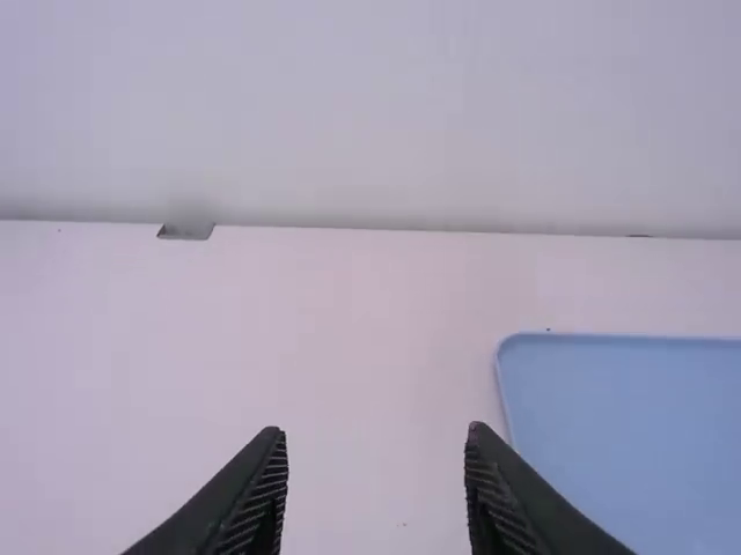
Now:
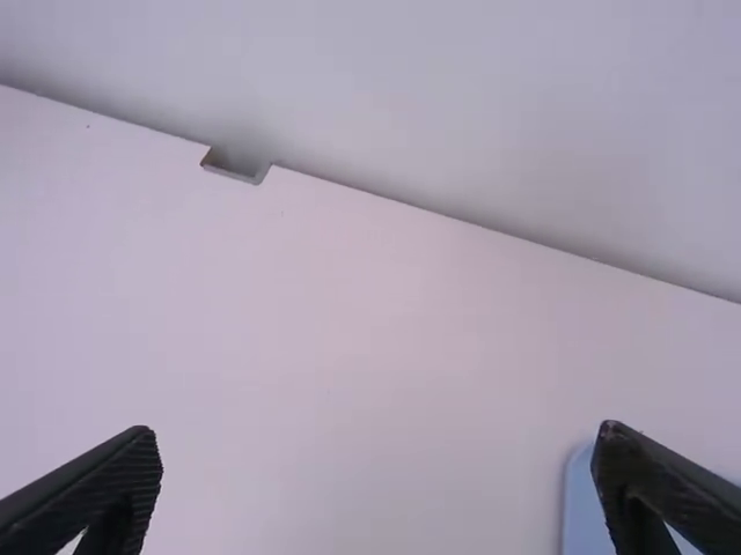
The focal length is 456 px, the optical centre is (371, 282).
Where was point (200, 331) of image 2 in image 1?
[177, 338]
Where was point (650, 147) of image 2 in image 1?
[479, 131]
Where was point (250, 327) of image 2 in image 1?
[218, 327]
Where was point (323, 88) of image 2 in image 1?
[243, 153]
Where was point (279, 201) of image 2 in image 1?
[226, 245]
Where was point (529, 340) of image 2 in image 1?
[446, 289]
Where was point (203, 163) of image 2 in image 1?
[158, 235]
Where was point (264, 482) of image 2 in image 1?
[251, 425]
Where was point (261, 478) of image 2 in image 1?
[248, 423]
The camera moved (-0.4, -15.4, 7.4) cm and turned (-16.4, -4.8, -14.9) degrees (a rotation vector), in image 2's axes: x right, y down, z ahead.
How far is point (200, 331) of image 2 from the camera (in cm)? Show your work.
Match in image 1: (177, 338)
Lens distortion: small
With the camera's turn undone = (177, 338) rotated by (16.4, 4.8, 14.9) degrees = (226, 161)
Parallax in y = 161 − 331 = -170 px
Pixels from centre = 161 − 282 = -121 px
Depth = (focal length × move down − pixels from centre × move ahead) ÷ parallax = (456 × (-15.4) − (-121) × 7.4) ÷ (-170) = (-7022.4 − (-895.4)) ÷ (-170) = -6127 ÷ (-170) = 36.0 cm
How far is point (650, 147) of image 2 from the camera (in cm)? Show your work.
Match in image 1: (479, 131)
Lens distortion: small
With the camera's turn undone = (479, 131) rotated by (16.4, 4.8, 14.9) degrees = (600, 7)
Parallax in y = 7 − 147 = -140 px
Pixels from centre = 7 − 282 = -275 px
Depth = (focal length × move down − pixels from centre × move ahead) ÷ parallax = (456 × (-15.4) − (-275) × 7.4) ÷ (-140) = (-7022.4 − (-2035)) ÷ (-140) = -4987.4 ÷ (-140) = 35.6 cm
